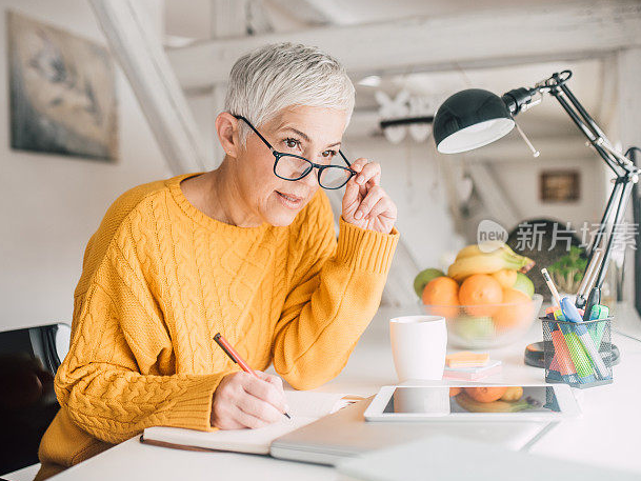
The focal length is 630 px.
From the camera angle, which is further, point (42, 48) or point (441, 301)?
point (42, 48)

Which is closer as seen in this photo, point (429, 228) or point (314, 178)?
point (314, 178)

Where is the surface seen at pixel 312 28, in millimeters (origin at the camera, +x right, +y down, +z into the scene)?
(-32, -791, 2357)

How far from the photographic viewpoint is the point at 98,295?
3.66 feet

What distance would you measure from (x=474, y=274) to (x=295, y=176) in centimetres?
49

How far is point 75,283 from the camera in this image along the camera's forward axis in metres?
2.90

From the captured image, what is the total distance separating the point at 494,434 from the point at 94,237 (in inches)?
35.2

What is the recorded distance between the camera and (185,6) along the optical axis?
3.38 meters

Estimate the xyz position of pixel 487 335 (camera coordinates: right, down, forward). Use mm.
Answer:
(360, 204, 1383)

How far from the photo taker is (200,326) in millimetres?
1189

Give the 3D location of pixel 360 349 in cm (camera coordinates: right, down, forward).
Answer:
(9, 26, 150)

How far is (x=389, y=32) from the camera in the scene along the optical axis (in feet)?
7.35

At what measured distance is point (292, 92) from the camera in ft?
3.80

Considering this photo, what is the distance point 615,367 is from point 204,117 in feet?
7.95

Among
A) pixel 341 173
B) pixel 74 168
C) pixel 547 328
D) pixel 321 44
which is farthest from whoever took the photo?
pixel 74 168

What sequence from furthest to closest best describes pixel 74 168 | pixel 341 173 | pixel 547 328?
1. pixel 74 168
2. pixel 341 173
3. pixel 547 328

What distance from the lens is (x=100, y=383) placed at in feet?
3.38

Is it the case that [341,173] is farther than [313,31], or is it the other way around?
[313,31]

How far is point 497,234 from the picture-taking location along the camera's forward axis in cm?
204

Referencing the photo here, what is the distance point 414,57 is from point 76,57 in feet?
5.20

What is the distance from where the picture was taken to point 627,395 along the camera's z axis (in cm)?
103

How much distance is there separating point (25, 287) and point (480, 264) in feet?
6.59

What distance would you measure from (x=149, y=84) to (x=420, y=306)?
1256 mm
